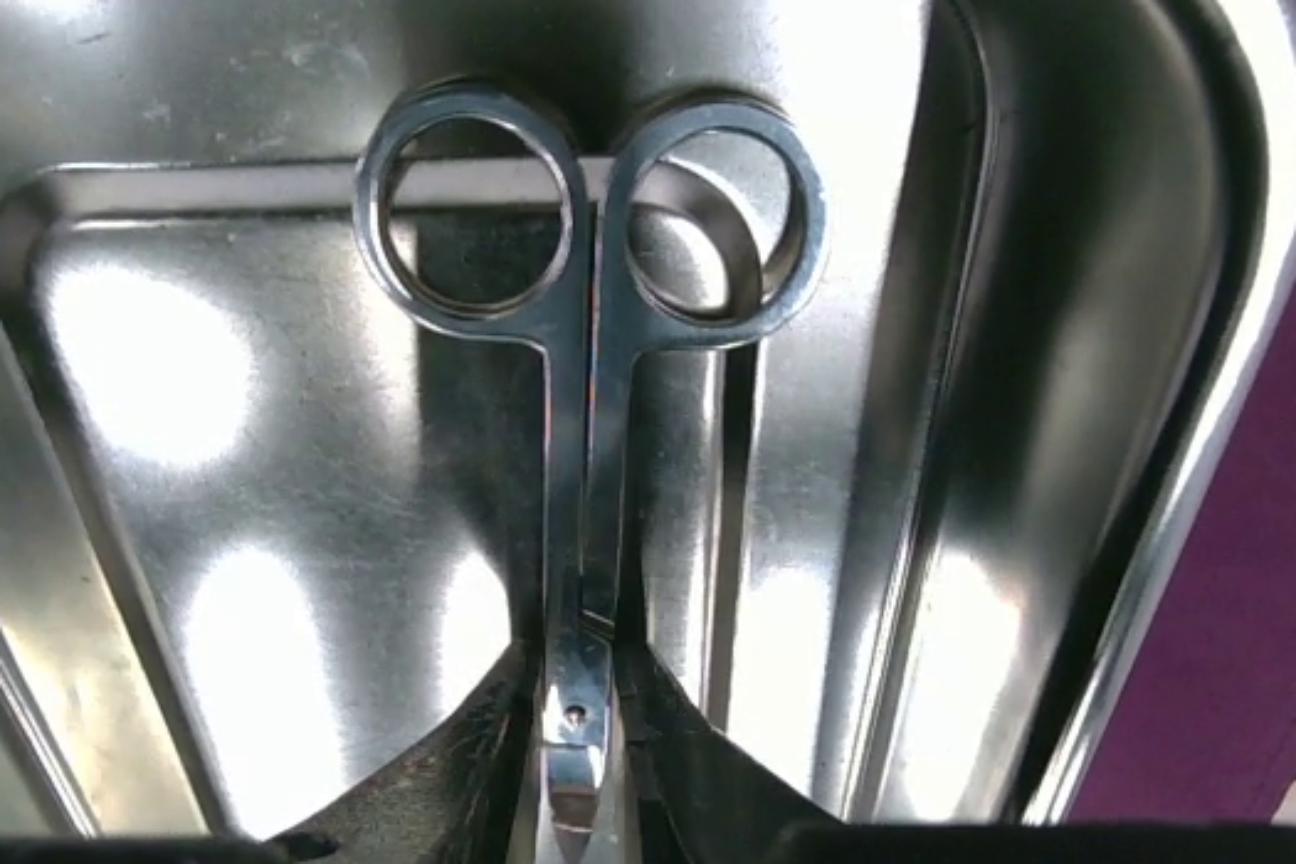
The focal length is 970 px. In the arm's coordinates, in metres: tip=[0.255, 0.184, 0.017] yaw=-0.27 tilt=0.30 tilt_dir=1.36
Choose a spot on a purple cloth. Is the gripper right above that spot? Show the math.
Purple cloth: at (1277, 618)
Going straight down, the gripper lands at: (580, 658)
Error right in the image ~ 0.107 m
Error up in the image ~ 0.008 m
Image right, in the arm's axes = (cos(yaw), sin(yaw)) = (cos(-0.27), sin(-0.27)) = (0.964, -0.267)
Image up, in the arm's axes = (-sin(yaw), cos(yaw)) = (0.267, 0.964)
Move = error right * image right + error up * image up = 0.107 * (0.964, -0.267) + 0.008 * (0.267, 0.964) = (0.105, -0.021) m
Goal = tip + move = (0.255, 0.184) + (0.105, -0.021) = (0.360, 0.163) m
Length of the move = sqrt(0.105**2 + (-0.021)**2) = 0.107 m
Lined up (within 0.02 m)? 0.107 >= 0.02, so no
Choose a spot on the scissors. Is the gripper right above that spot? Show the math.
Scissors: at (591, 314)
Going straight down, the gripper lands at: (580, 658)
Error right in the image ~ 0.002 m
Error up in the image ~ 0.058 m
Image right, in the arm's axes = (cos(yaw), sin(yaw)) = (cos(-0.27), sin(-0.27)) = (0.964, -0.267)
Image up, in the arm's axes = (-sin(yaw), cos(yaw)) = (0.267, 0.964)
Move = error right * image right + error up * image up = 0.002 * (0.964, -0.267) + 0.058 * (0.267, 0.964) = (0.017, 0.055) m
Goal = tip + move = (0.255, 0.184) + (0.017, 0.055) = (0.272, 0.239) m
Length of the move = sqrt(0.017**2 + 0.055**2) = 0.058 m
Lined up (within 0.02 m)? 0.058 >= 0.02, so no
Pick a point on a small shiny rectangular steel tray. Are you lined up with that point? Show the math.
Small shiny rectangular steel tray: at (178, 529)
Going straight down, the gripper lands at: (580, 658)
Error right in the image ~ -0.058 m
Error up in the image ~ 0.021 m
Image right, in the arm's axes = (cos(yaw), sin(yaw)) = (cos(-0.27), sin(-0.27)) = (0.964, -0.267)
Image up, in the arm's axes = (-sin(yaw), cos(yaw)) = (0.267, 0.964)
Move = error right * image right + error up * image up = -0.058 * (0.964, -0.267) + 0.021 * (0.267, 0.964) = (-0.050, 0.036) m
Goal = tip + move = (0.255, 0.184) + (-0.050, 0.036) = (0.205, 0.220) m
Length of the move = sqrt((-0.050)**2 + 0.036**2) = 0.062 m
Lined up (within 0.02 m)? 0.062 >= 0.02, so no
